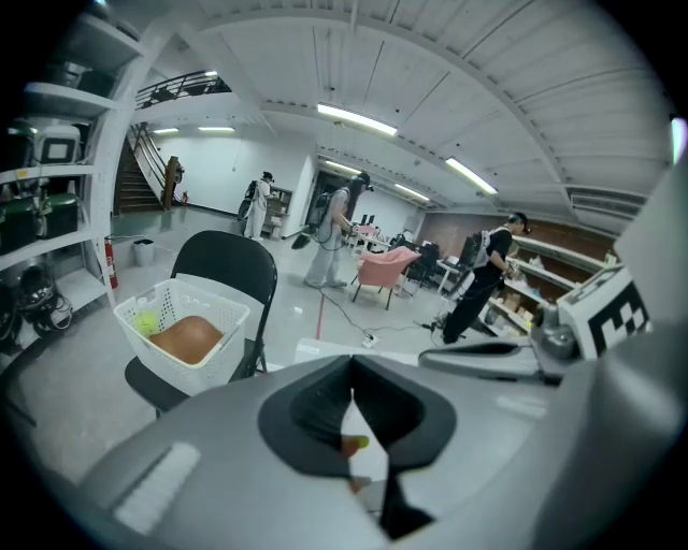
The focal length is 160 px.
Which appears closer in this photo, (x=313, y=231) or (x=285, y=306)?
(x=285, y=306)

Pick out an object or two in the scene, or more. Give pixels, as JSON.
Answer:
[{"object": "basket", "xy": [184, 328]}]

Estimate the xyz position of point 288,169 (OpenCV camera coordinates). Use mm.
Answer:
(-1552, -2694, 3549)

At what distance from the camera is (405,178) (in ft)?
14.963

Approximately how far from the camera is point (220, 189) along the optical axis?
343.0cm

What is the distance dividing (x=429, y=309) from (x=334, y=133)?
170.01 inches

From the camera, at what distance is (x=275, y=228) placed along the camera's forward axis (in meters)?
3.708

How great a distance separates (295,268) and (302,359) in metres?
2.179

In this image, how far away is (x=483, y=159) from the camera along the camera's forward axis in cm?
200.7

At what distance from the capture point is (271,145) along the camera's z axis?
10.740ft

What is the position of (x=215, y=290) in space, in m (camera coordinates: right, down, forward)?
(-1.339, 0.158, 1.343)

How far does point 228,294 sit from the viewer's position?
4.483ft

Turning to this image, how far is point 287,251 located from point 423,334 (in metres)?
2.849

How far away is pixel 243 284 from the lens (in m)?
0.509

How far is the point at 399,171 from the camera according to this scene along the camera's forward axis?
4214 millimetres

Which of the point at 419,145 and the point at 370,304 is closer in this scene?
the point at 370,304

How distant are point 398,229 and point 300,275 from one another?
14.464 ft

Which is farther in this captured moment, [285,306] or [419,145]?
[419,145]
